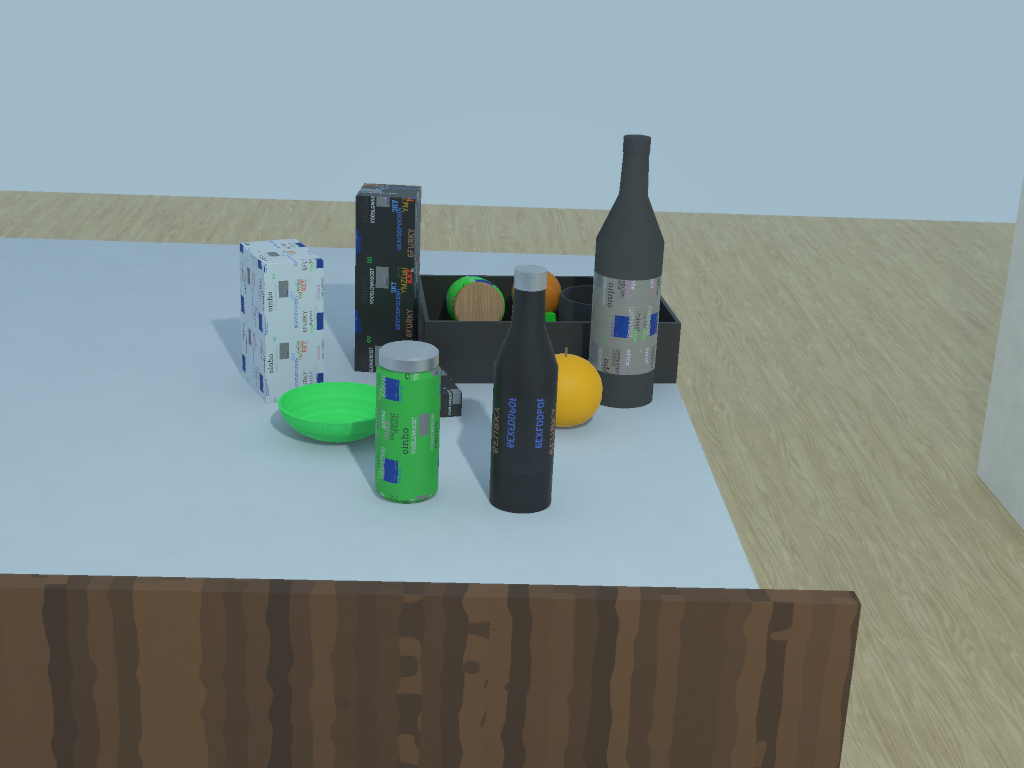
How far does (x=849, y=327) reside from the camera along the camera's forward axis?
477.8 cm

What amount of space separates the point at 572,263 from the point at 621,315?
0.63 m

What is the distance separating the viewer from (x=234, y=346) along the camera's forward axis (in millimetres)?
1852

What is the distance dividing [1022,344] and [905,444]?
0.53 metres

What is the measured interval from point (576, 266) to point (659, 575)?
101.8cm

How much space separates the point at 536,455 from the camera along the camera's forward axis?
4.613ft

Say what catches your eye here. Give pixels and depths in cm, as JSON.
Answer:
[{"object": "bottle", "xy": [627, 286], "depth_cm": 165.4}, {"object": "box", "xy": [386, 269], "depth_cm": 173.9}]

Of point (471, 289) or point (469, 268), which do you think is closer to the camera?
point (471, 289)

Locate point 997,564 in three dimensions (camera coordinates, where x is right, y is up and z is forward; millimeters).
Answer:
(1031, -383, 3200)

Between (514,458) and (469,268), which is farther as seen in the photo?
(469,268)

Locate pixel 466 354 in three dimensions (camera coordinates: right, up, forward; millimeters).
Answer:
(-53, 34, 1748)

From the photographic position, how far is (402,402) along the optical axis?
1.39m

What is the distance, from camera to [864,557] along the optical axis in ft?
10.52

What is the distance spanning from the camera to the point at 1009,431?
345.9cm

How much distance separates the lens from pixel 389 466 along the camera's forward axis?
4.652 ft

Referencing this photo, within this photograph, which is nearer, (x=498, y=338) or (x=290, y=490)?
(x=290, y=490)

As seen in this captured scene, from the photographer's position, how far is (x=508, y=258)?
2299 mm

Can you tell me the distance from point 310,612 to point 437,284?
0.95 meters
